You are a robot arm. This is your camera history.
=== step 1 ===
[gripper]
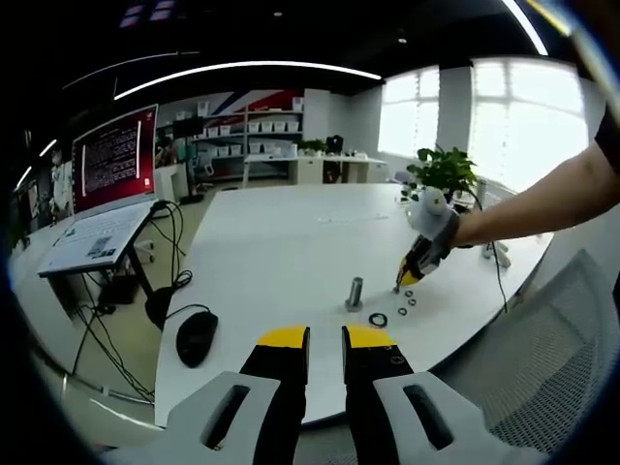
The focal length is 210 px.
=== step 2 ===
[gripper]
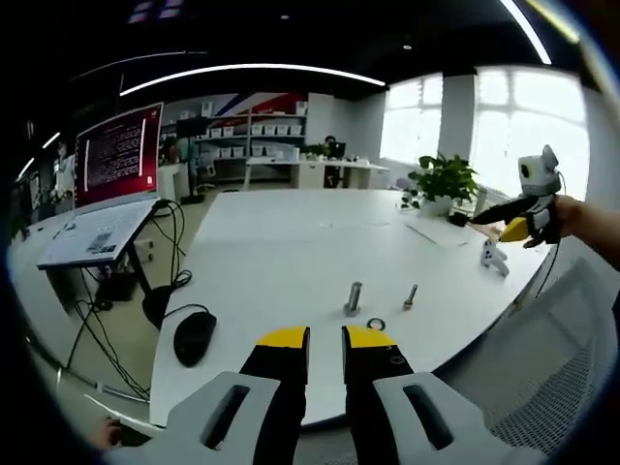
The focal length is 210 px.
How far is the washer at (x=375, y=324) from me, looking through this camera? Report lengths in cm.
Roughly 35.1 centimeters
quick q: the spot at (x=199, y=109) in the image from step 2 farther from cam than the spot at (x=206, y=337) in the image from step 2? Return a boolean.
True
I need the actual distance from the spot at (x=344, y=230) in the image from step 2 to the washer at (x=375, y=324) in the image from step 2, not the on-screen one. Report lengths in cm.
Roughly 43.1 centimeters
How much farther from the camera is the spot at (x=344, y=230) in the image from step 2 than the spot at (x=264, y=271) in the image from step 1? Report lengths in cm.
27.3 centimeters
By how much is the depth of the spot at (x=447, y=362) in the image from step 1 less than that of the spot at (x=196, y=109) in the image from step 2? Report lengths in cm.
410.9 centimeters
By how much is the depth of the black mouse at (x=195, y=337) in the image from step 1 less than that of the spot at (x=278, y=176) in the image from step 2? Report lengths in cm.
505.5 centimeters
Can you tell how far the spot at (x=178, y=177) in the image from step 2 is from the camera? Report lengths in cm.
Roughly 328.6 centimeters
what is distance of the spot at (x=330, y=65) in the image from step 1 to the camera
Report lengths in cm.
Roughly 354.1 centimeters
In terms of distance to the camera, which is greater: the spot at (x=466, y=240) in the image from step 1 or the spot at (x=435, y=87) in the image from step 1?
The spot at (x=435, y=87) in the image from step 1
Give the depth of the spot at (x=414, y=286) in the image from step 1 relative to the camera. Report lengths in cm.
Roughly 43.7 centimeters
